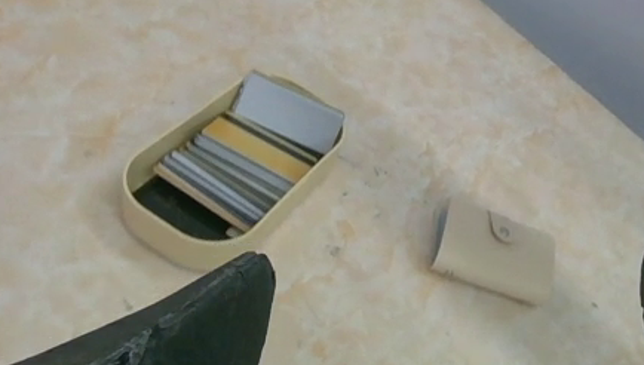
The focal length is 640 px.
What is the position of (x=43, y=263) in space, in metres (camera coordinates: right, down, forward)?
(-0.178, 0.053, 0.463)

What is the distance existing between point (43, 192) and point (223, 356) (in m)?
0.414

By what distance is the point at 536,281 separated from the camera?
0.525 meters

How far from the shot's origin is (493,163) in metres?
0.645

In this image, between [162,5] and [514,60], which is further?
[514,60]

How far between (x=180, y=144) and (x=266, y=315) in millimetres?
388

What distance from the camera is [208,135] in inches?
20.78

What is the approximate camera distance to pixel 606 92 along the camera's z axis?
83.2 centimetres

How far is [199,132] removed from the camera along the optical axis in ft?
1.757

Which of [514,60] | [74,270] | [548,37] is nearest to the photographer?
[74,270]

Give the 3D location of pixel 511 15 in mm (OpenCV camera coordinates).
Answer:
(276, -245, 906)

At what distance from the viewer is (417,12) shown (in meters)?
0.790

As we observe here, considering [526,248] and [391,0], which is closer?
[526,248]

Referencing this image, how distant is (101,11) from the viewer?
2.090 feet

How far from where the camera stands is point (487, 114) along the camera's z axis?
694 millimetres

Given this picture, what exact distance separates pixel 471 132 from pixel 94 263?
1.253ft

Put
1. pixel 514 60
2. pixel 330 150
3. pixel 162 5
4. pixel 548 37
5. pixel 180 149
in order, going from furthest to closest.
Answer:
pixel 548 37, pixel 514 60, pixel 162 5, pixel 330 150, pixel 180 149

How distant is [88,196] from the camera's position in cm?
50.4

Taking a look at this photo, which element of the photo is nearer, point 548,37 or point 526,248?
point 526,248

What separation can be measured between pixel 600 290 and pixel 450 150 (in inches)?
7.93

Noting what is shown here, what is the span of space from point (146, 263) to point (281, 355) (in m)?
0.114

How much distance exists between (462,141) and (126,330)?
0.581 meters

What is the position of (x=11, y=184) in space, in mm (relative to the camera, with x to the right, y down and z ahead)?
(-211, 2, 495)
